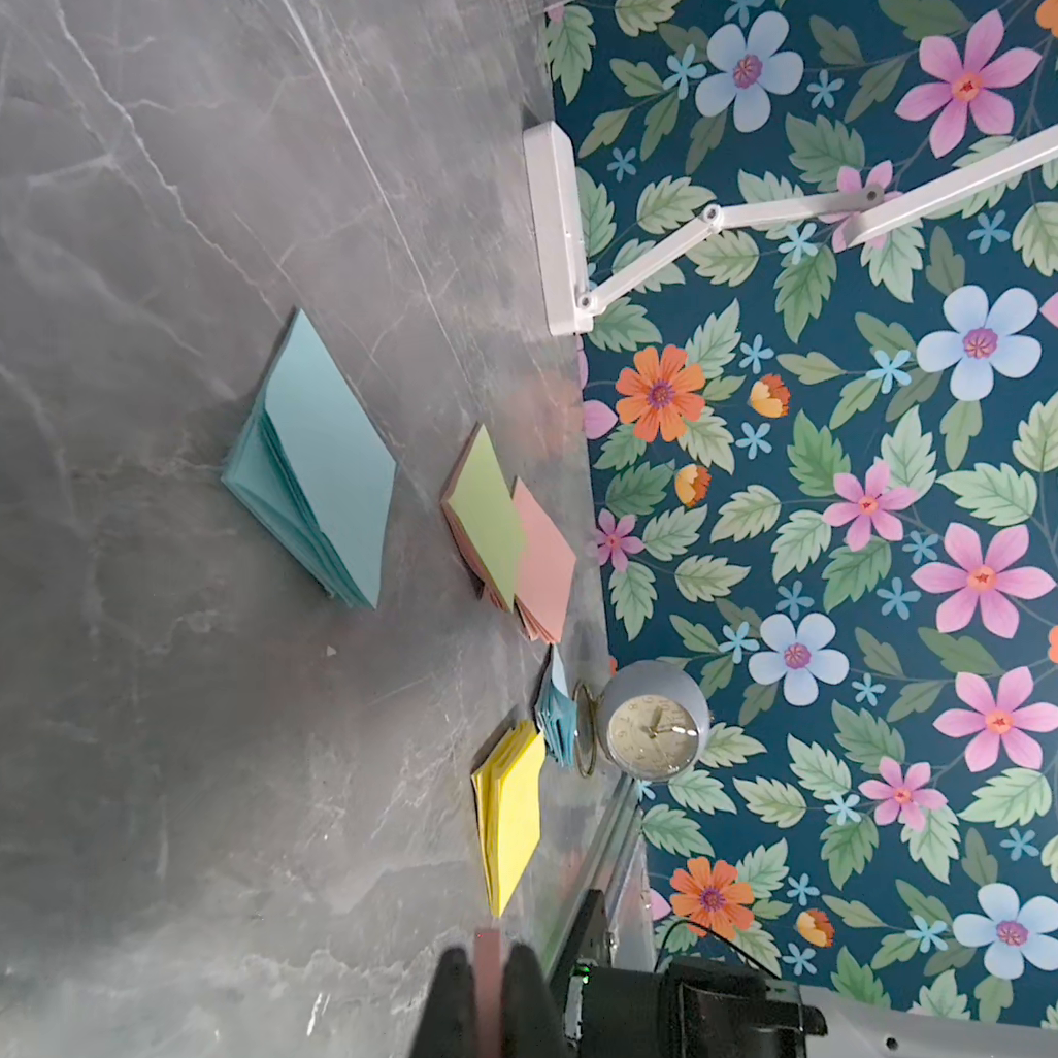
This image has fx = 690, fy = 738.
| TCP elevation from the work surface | 0.112 m |
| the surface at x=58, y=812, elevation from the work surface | 0.000 m |
